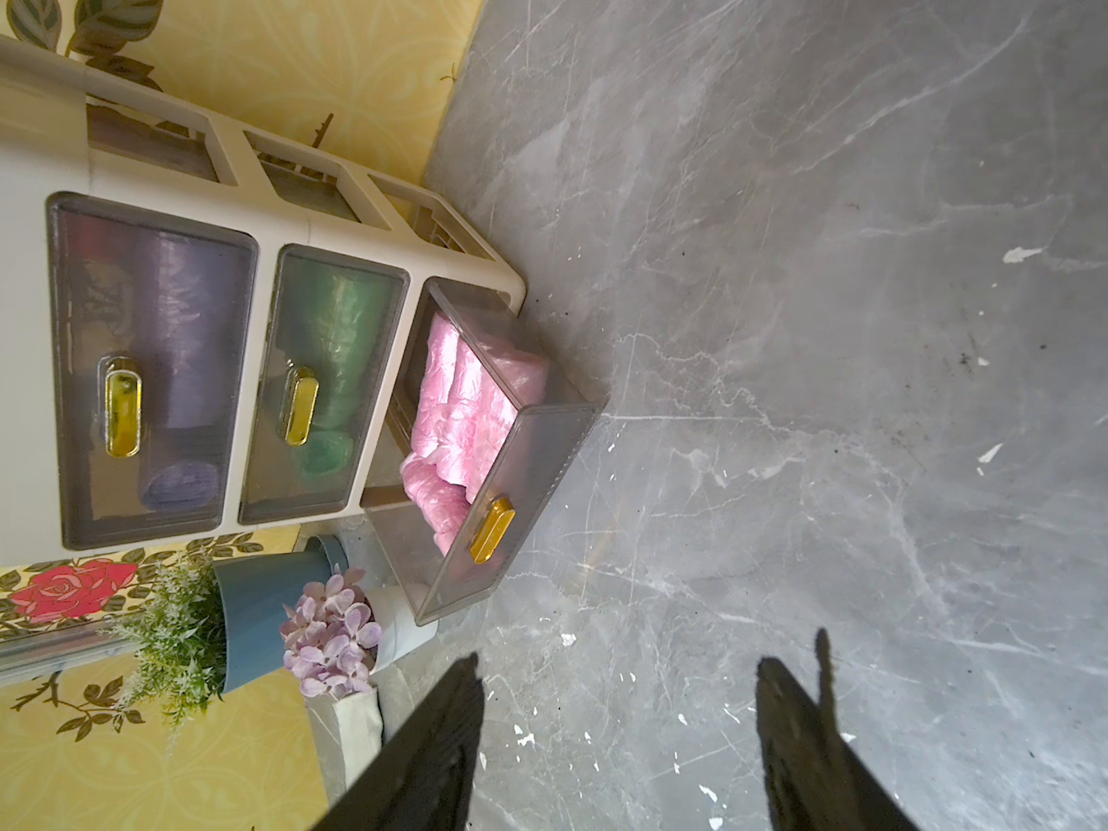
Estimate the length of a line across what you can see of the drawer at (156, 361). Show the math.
Actual size ≈ 16.9 cm
Edges: (151, 212), (162, 537)
Apparent size = √((162 - 151)² + (537 - 212)²) = 325 px
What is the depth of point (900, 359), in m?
0.193
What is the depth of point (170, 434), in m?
0.247
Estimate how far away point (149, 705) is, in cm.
66.7
